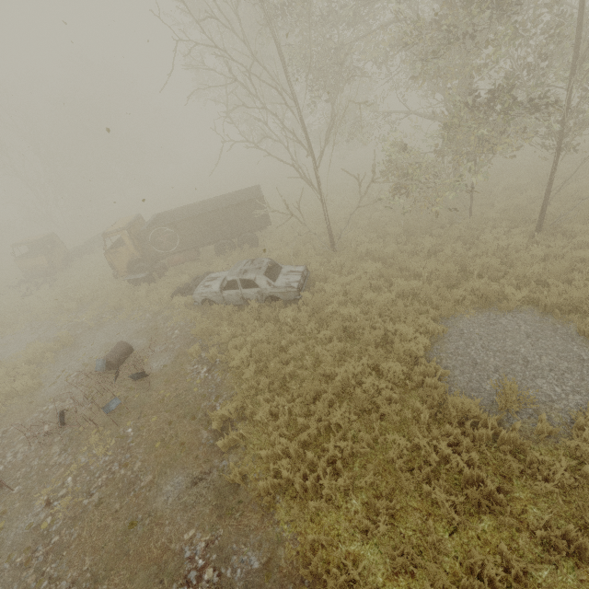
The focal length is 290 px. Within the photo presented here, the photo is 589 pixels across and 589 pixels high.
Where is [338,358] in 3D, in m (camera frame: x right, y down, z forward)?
(1.09, 1.60, 7.36)

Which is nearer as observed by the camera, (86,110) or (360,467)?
(360,467)

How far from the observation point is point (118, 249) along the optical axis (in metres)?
14.0

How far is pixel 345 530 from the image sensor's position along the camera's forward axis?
4.73 meters

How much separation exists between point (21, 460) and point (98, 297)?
29.7 feet

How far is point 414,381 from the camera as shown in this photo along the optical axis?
6.53 meters

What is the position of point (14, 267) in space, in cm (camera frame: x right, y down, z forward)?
(-2093, -203, 2200)

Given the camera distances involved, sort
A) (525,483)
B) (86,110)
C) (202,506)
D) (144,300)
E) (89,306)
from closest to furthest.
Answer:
1. (525,483)
2. (202,506)
3. (144,300)
4. (89,306)
5. (86,110)

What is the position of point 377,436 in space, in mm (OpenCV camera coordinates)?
(1636, 2793, 5785)

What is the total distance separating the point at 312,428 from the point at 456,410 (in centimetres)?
277

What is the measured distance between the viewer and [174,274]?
14.4 meters

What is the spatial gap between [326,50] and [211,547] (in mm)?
14957

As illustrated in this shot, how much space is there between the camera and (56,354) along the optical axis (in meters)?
11.3

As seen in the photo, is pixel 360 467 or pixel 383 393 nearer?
pixel 360 467

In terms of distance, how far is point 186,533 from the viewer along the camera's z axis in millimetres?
5227

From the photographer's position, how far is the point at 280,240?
49.6 ft

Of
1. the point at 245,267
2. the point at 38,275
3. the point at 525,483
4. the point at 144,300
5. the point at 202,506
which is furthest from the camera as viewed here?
the point at 38,275

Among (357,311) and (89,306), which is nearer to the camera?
(357,311)

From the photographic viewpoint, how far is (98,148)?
3138cm

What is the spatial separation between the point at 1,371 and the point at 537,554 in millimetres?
14764

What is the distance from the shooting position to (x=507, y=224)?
1077 cm

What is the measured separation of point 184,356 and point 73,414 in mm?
3297

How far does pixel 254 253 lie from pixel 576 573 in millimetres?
12946
